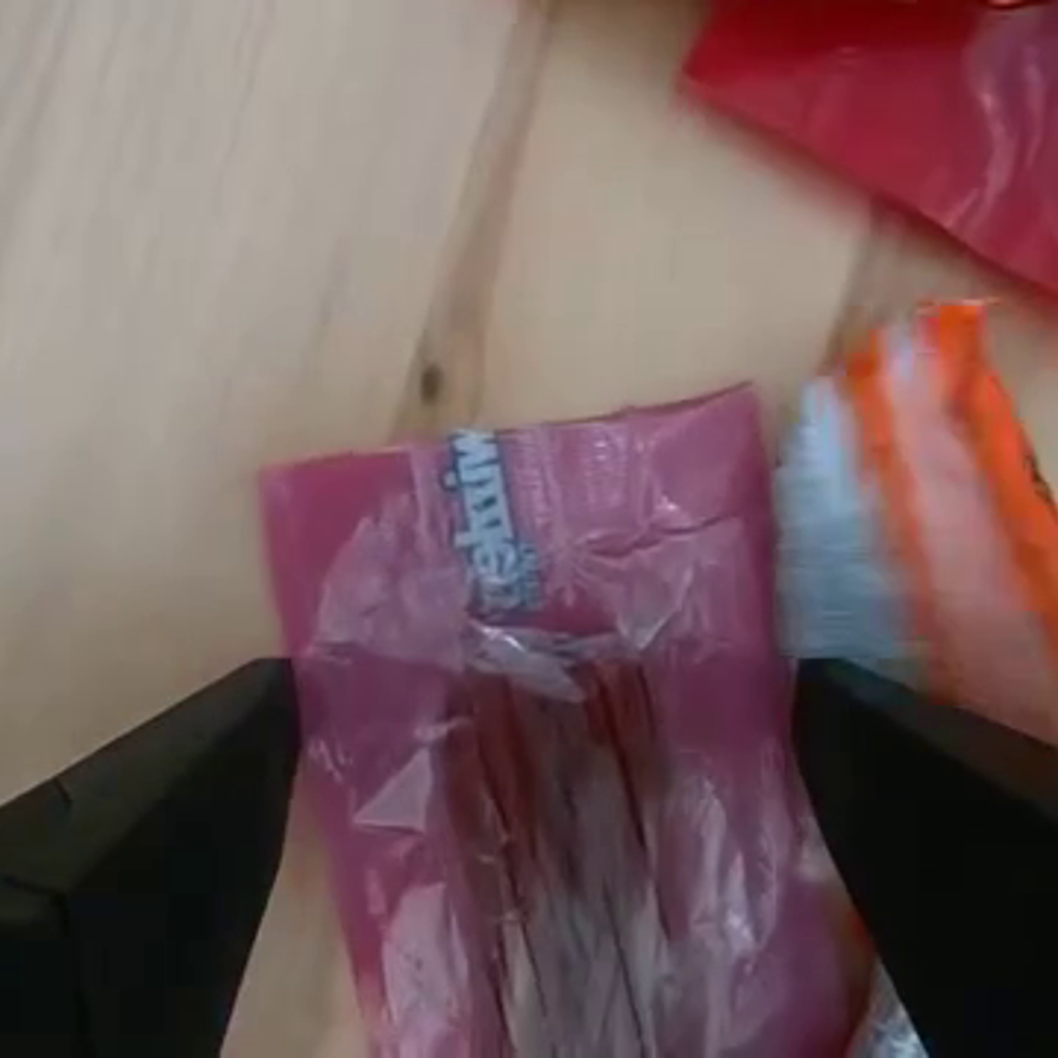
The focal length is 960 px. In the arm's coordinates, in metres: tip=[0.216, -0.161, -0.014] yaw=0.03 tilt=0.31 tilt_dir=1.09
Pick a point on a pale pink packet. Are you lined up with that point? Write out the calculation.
Pale pink packet: pixel (551, 692)
Where the gripper would land: (543, 706)
Offset right in the image ≈ -0.001 m
Offset up in the image ≈ 0.003 m
Image right, in the arm's axes = (cos(yaw), sin(yaw)) = (cos(0.03), sin(0.03)) = (1.000, 0.030)
Image up, in the arm's axes = (-sin(yaw), cos(yaw)) = (-0.030, 1.000)
Move = offset right × image right + offset up × image up = -0.001 × (1.000, 0.030) + 0.003 × (-0.030, 1.000) = (-0.001, 0.003) m
Target = tip + move = (0.216, -0.161) + (-0.001, 0.003) = (0.215, -0.158) m
Distance to move = √((-0.001)² + 0.003²) = 0.003 m
Lined up (within 0.02 m)? 0.003 < 0.02, so yes
